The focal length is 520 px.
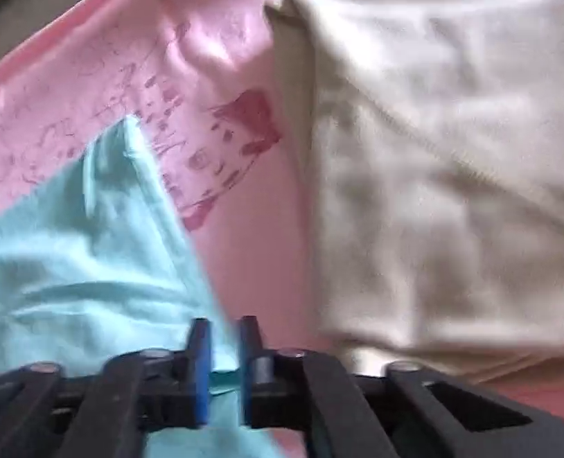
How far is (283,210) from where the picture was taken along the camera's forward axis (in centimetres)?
24.9

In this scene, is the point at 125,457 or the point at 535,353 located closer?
the point at 125,457

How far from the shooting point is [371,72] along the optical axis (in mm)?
224

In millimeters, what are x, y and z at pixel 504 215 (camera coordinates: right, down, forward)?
(81, -4, 175)

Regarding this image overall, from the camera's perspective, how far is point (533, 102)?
190 mm

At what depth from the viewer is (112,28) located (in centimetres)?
42.3

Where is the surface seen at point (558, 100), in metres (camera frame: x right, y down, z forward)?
(0.115, -0.051, 0.185)

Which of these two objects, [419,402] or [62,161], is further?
[62,161]

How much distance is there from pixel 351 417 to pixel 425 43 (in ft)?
0.664

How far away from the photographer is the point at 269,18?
29.7 cm

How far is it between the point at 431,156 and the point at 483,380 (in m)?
0.087

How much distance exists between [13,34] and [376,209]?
186.4 cm

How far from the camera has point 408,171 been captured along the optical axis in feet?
0.646

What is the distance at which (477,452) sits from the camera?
0.201 ft

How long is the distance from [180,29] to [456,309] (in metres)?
0.303

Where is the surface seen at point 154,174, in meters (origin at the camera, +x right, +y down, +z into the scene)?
(-0.072, -0.031, 0.285)

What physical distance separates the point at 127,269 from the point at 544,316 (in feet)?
0.650

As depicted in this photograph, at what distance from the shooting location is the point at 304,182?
0.252m

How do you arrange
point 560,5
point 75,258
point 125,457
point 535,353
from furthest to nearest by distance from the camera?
1. point 75,258
2. point 560,5
3. point 535,353
4. point 125,457

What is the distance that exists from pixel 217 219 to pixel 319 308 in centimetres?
9.1

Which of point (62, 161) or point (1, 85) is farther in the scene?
point (1, 85)

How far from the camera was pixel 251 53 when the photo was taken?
32.0cm

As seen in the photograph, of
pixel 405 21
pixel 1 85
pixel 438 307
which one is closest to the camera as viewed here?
pixel 438 307
